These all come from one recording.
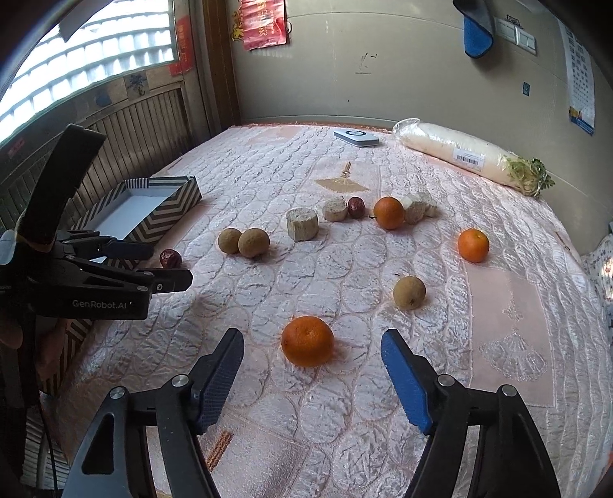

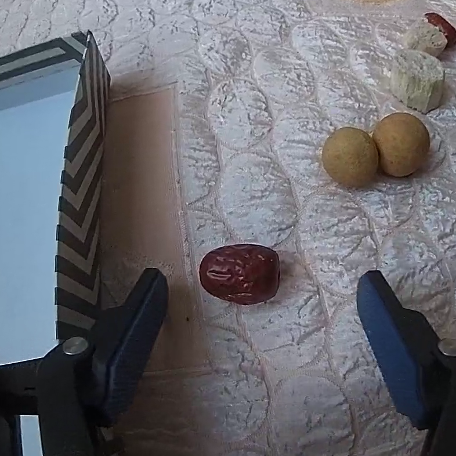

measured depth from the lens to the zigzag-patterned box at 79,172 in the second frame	12.1 cm
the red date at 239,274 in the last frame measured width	2.8 cm
